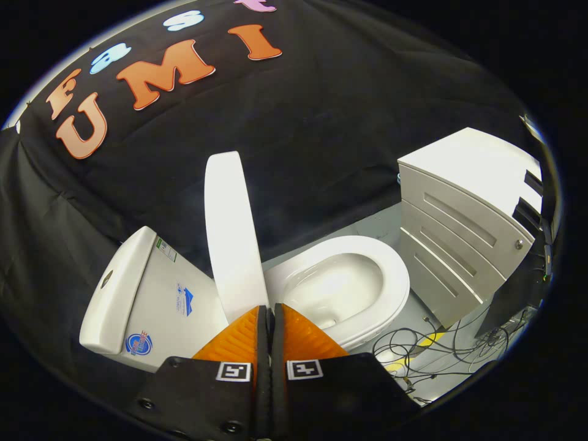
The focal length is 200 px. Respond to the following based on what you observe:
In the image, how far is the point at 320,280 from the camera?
563mm

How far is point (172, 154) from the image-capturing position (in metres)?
0.754

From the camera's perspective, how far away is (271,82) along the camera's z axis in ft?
2.288

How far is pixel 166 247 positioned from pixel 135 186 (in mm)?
629

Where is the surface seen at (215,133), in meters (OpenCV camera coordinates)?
(-0.335, -0.451, 0.771)

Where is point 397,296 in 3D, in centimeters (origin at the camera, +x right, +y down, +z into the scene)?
(22.9, 18.2, 36.1)

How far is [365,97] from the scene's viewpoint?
2.726 feet

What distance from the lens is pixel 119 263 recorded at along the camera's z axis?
0.277m

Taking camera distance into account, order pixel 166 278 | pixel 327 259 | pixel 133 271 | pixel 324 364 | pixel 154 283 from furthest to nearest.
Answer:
pixel 327 259 → pixel 166 278 → pixel 154 283 → pixel 133 271 → pixel 324 364

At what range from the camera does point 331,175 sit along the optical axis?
43.07 inches

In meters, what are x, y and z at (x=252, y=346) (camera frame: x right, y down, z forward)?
(-0.019, 0.073, 0.080)

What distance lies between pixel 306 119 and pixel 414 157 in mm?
612

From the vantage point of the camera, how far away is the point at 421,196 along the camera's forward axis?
442 mm

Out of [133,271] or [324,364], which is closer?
[324,364]

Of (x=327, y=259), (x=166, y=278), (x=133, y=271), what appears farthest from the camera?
(x=327, y=259)

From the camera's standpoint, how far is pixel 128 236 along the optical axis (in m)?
0.903

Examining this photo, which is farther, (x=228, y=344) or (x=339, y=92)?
(x=339, y=92)

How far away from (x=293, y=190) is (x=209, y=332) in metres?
0.894

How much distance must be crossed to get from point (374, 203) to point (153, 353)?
1.405 m

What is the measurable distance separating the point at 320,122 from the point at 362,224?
78.5 centimetres

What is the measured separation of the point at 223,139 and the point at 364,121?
745 millimetres

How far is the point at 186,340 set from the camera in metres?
0.277

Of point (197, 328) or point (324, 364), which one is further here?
point (197, 328)
